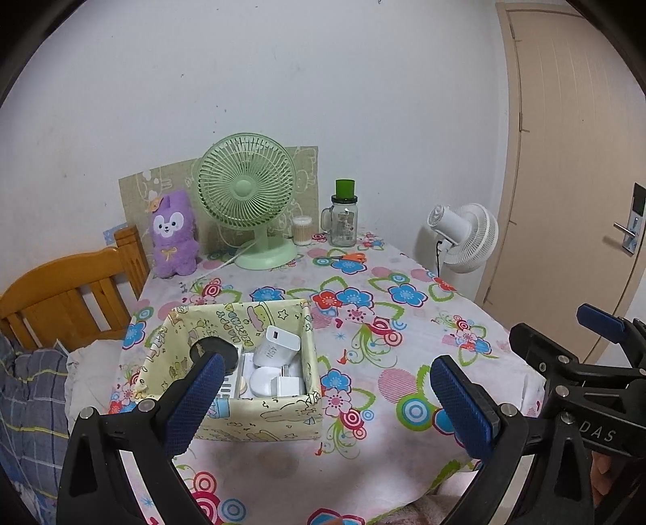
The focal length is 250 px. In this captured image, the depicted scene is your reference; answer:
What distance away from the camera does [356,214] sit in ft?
2.18

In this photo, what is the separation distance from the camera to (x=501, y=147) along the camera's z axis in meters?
0.90

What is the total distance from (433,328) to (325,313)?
7.75 inches

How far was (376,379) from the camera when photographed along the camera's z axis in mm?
321

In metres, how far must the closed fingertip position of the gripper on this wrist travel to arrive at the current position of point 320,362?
0.23

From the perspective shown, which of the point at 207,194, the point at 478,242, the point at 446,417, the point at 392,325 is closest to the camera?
the point at 446,417

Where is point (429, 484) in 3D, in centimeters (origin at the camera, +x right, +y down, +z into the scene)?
(11.3, 21.9, 18.5)

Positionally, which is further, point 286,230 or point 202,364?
point 286,230

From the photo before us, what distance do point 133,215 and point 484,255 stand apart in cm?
112.2

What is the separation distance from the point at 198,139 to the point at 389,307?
2.053 ft

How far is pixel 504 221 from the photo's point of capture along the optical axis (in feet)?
3.46

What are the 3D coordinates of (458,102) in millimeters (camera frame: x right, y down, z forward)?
(555, -749, 720)

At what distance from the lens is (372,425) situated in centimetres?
26.1

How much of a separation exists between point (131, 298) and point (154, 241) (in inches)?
10.12

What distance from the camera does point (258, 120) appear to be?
55.2cm

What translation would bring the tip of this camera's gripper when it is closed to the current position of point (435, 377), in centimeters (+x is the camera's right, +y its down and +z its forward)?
(5.2, 1.0, -2.8)

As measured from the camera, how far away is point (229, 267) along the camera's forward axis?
605 mm

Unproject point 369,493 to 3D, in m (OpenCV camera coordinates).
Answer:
(0.046, 0.219, 0.186)

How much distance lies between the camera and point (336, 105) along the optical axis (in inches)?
23.76

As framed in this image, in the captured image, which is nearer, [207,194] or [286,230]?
[207,194]

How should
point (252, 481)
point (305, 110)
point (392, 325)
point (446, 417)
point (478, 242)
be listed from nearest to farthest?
point (252, 481), point (446, 417), point (392, 325), point (305, 110), point (478, 242)

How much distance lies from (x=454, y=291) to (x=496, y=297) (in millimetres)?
1024

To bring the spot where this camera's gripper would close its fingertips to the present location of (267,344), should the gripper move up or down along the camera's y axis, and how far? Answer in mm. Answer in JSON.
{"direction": "down", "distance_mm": 41}

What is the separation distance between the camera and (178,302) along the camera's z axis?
1.539 ft

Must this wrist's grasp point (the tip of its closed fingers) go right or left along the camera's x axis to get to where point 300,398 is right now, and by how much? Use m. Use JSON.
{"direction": "left", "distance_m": 0.021}

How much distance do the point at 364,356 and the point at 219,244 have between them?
0.54 m

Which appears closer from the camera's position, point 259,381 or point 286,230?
point 259,381
